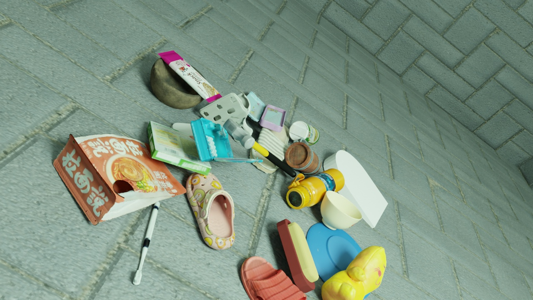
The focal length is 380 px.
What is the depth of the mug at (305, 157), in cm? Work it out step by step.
Opposite edges: (290, 144), (314, 174)
True size across the line of sight ≈ 11.5 cm
Size in pixels = √((314 − 290)² + (174 − 144)²) = 38 px
Depth = focal length × true size ÷ size in pixels = 380 × 11.5 ÷ 38 = 115.0 cm
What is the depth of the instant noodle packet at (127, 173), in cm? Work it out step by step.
Opposite edges: (61, 178), (175, 178)
True size across the line of sight ≈ 23.4 cm
Size in pixels = 175 − 61 = 114 px
Depth = focal length × true size ÷ size in pixels = 380 × 23.4 ÷ 114 = 78.0 cm
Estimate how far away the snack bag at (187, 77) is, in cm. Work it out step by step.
Opposite edges: (165, 52), (216, 100)
True size across the line of sight ≈ 19.2 cm
Size in pixels = √((216 − 165)² + (100 − 52)²) = 70 px
Depth = focal length × true size ÷ size in pixels = 380 × 19.2 ÷ 70 = 104.2 cm
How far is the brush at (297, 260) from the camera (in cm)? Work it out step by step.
Opposite edges: (286, 218), (310, 291)
True size across the line of sight ≈ 17.7 cm
Size in pixels = √((310 − 286)² + (291 − 218)²) = 77 px
Depth = focal length × true size ÷ size in pixels = 380 × 17.7 ÷ 77 = 87.4 cm
